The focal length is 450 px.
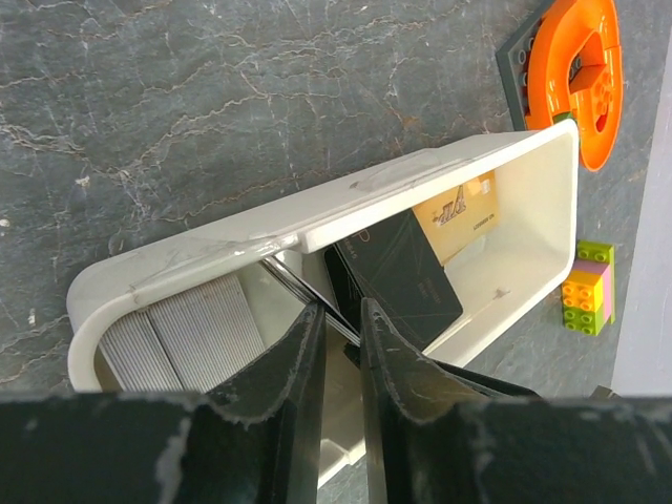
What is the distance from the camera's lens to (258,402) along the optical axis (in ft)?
0.237

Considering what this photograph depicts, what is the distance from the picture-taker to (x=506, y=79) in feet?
1.001

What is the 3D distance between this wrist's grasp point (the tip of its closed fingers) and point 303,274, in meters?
0.070

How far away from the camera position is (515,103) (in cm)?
31.4

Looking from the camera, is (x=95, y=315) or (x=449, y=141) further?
(x=449, y=141)

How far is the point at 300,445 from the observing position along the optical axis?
0.232 ft

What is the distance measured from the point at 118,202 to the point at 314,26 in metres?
0.114

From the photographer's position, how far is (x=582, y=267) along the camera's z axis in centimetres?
43.7

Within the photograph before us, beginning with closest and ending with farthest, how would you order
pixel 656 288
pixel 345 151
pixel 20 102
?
1. pixel 20 102
2. pixel 345 151
3. pixel 656 288

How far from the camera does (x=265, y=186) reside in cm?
20.0

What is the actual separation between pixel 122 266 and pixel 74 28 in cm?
7.6

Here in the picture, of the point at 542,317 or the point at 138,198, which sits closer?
the point at 138,198

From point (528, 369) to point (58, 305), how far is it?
1.295 ft

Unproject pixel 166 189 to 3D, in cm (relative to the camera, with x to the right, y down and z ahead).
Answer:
(-6.4, -2.3, 17.2)

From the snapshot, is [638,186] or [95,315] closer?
[95,315]

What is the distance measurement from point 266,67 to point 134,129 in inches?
2.40

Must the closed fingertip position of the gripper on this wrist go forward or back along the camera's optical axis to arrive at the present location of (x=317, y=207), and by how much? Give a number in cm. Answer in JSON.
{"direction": "forward", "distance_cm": 2.4}

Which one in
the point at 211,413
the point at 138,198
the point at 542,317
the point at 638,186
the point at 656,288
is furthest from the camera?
the point at 656,288

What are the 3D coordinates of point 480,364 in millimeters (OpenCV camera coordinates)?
(115, 90, 357)

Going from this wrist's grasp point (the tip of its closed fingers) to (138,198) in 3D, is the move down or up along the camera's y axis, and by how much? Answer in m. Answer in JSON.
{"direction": "up", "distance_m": 0.038}

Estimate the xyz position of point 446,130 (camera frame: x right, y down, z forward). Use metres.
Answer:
(0.068, -0.075, 0.278)

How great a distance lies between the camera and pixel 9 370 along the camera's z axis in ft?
0.488

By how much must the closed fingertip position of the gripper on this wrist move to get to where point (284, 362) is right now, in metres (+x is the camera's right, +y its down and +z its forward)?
(-0.012, 0.004, -0.057)

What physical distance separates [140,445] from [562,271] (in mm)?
291

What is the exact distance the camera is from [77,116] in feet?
0.488

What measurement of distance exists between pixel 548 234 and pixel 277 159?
18.1 cm

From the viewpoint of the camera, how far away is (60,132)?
147mm
